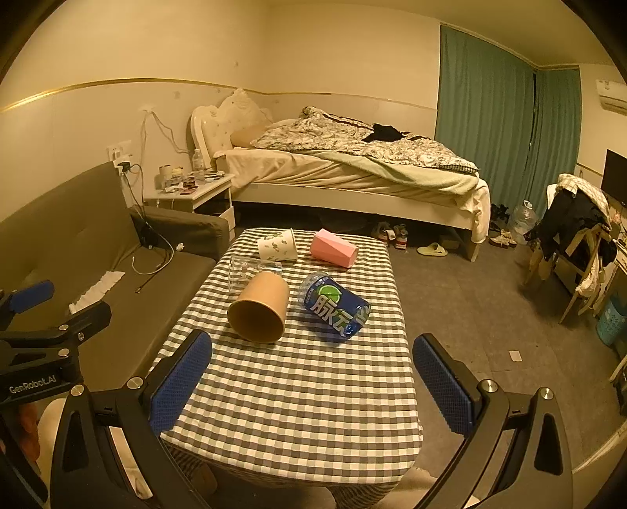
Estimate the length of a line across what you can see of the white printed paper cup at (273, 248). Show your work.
Real span ≈ 7.9 cm
Edge pixels: (259, 252), (295, 244)
Apparent span = sqrt((295 - 259)^2 + (252 - 244)^2) = 37 px
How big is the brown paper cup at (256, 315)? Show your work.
Real span ≈ 11.2 cm
Edge pixels: (253, 341), (262, 272)
Apparent span = sqrt((262 - 253)^2 + (341 - 272)^2) = 70 px
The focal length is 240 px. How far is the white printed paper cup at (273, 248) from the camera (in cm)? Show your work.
Depth = focal length * real span / apparent span = 240 * 7.9 / 37 = 51.2 cm
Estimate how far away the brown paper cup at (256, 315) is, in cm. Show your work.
Depth = focal length * real span / apparent span = 240 * 11.2 / 70 = 38.4 cm
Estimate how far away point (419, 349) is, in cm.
10.0
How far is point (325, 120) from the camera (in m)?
1.78
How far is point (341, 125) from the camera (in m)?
1.87
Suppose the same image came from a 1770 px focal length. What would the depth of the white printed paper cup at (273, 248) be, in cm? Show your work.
Depth = focal length * real span / apparent span = 1770 * 7.9 / 37 = 377.9 cm
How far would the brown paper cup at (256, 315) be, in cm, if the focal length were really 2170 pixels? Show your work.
Depth = focal length * real span / apparent span = 2170 * 11.2 / 70 = 347.2 cm
